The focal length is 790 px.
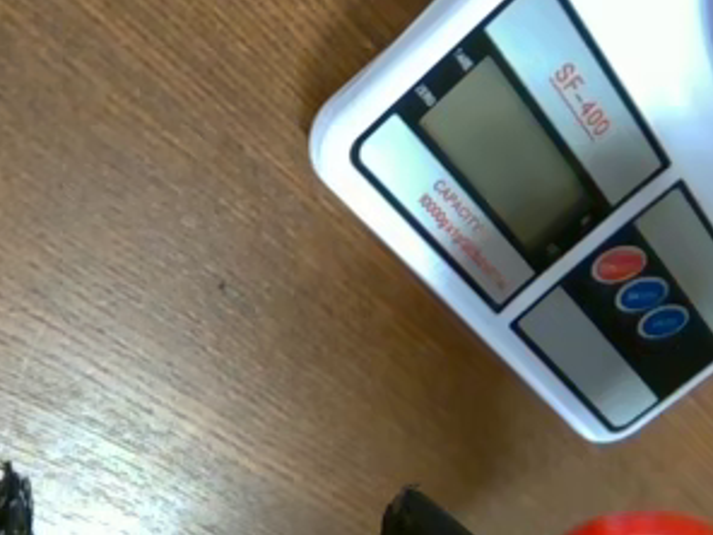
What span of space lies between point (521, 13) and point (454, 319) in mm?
90

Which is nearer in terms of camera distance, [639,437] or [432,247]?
[432,247]

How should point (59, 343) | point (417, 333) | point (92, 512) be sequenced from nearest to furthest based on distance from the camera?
point (59, 343)
point (92, 512)
point (417, 333)

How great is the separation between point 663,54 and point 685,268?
2.59 inches

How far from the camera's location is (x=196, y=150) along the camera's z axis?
0.173m

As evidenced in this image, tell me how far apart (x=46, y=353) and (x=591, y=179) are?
0.138 metres

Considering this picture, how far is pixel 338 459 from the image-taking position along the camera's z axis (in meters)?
0.231

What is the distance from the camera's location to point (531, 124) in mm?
187

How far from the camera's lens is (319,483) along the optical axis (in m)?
0.232

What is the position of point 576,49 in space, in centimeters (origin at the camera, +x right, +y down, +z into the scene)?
(4.7, -4.8, 18.1)

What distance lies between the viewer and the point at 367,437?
0.233 m

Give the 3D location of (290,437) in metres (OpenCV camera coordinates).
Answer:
(-0.019, 0.047, 0.220)

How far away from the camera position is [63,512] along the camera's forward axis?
196mm

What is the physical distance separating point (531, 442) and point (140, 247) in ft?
0.495

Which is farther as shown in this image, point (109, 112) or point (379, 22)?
point (379, 22)

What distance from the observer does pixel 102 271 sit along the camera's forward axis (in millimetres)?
174

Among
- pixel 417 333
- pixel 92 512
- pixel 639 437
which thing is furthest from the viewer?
pixel 639 437

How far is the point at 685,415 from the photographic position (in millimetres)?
296

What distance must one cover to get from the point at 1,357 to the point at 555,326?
14.5 centimetres

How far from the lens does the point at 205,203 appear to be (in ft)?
0.587

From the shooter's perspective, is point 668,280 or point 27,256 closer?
point 27,256

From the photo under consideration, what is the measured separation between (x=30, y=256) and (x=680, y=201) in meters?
0.162

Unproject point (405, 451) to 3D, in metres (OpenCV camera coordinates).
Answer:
(0.014, 0.055, 0.242)
